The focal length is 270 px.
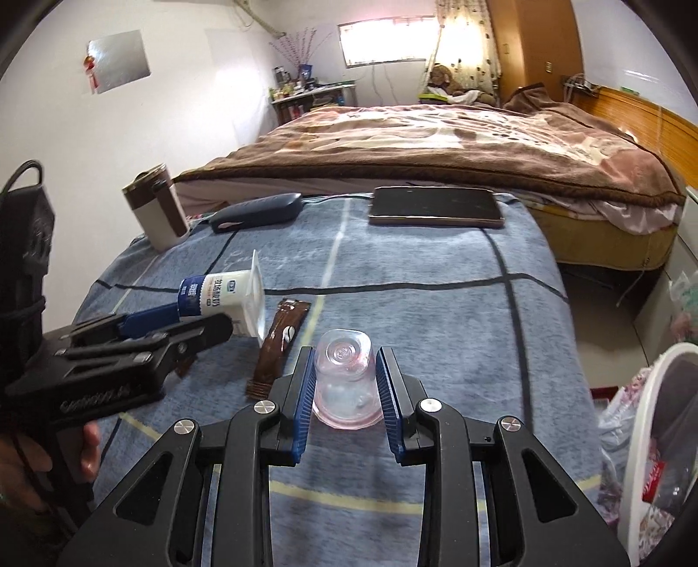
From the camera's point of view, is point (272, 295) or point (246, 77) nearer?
point (272, 295)

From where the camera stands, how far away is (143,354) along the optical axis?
0.089 m

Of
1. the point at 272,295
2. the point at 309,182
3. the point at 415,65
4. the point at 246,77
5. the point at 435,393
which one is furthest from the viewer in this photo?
the point at 415,65

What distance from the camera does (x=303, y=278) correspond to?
9.82 inches

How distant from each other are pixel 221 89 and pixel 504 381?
223.8 cm

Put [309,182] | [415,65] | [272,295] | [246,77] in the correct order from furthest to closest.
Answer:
[415,65], [246,77], [309,182], [272,295]

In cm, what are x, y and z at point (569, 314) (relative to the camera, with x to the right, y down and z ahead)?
(19.2, 2.1, 16.6)

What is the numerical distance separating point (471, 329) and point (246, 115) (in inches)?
91.55

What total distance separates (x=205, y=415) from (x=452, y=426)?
17.0 cm

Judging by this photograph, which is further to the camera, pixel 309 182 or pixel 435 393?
pixel 309 182

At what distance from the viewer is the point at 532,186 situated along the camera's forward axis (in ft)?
1.612

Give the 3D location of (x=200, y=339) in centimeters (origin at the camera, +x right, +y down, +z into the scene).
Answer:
(-7.4, 2.6, 12.5)

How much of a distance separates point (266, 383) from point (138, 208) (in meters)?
0.356

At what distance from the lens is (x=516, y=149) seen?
0.624 meters

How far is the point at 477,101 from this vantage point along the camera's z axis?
168.6 cm

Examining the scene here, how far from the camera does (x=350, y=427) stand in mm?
123

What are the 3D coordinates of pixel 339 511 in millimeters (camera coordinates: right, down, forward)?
(-1, 116, 106)

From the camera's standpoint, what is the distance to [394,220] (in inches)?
11.38

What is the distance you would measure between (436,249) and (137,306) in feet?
1.195

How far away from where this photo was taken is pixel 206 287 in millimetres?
155

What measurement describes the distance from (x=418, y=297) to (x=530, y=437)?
0.151 m

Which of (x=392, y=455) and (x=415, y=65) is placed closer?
(x=392, y=455)

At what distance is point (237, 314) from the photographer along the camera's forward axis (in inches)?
6.07
